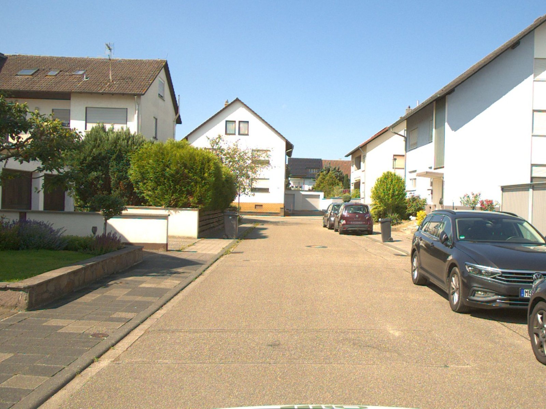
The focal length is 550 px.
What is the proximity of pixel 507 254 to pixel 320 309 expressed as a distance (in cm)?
276

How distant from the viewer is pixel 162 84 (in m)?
38.6

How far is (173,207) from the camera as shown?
72.4 ft

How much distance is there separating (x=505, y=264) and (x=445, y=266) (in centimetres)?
141

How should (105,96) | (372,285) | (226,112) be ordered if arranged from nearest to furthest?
(372,285) → (105,96) → (226,112)

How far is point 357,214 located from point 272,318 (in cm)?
2160

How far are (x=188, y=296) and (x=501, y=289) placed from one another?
4889 millimetres

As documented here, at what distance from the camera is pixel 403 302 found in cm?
870

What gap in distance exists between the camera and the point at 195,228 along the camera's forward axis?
72.2 feet

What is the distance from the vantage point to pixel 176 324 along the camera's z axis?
7.11 m

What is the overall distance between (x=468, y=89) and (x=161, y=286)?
79.2 feet

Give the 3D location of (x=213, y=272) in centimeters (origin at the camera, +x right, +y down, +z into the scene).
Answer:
(-131, 144, 1229)

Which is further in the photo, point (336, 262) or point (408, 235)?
point (408, 235)

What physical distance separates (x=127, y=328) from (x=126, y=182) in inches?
680

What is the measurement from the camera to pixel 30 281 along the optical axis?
8182 mm

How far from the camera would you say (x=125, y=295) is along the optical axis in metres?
8.88

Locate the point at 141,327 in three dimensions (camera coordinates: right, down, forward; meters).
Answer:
(-1.62, 1.45, 6.90)

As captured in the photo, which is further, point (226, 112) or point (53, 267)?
point (226, 112)

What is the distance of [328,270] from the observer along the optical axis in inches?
494

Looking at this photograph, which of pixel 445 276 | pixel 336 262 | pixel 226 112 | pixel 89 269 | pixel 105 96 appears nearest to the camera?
pixel 445 276

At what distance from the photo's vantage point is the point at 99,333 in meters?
6.37

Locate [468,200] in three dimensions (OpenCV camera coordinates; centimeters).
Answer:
(1010, -20, 2804)

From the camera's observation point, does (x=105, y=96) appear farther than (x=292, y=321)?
Yes
